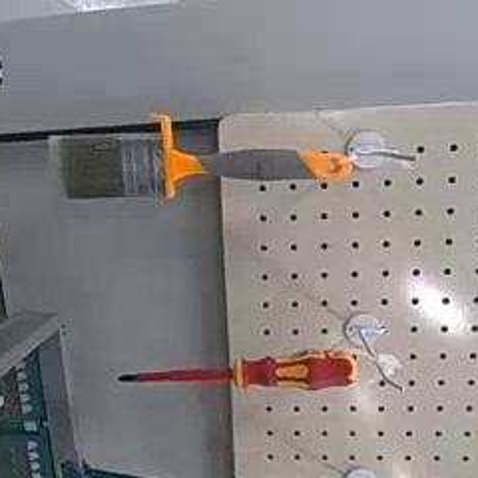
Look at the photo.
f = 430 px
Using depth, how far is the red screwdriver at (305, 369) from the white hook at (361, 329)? 101mm
